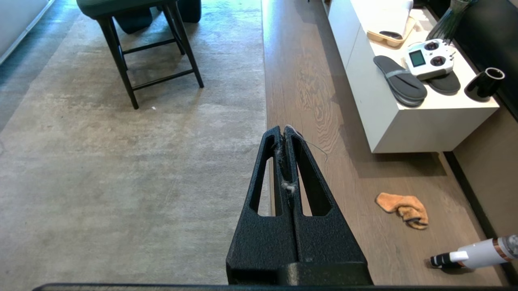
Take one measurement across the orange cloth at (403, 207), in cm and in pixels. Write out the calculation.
Physical size: about 10.5 cm
Edges: (399, 215), (412, 195)
Size in pixels = sqrt((412 - 399)^2 + (215 - 195)^2) = 24 px
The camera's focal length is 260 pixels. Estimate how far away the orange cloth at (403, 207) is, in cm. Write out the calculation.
Distance = focal length * physical size / size in pixels = 260 * 10.5 / 24 = 113.8 cm
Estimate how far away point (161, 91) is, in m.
1.582
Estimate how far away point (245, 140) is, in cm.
137.6
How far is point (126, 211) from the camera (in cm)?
116.4
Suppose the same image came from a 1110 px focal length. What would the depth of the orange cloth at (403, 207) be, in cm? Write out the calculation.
Distance = focal length * physical size / size in pixels = 1110 * 10.5 / 24 = 485.6 cm
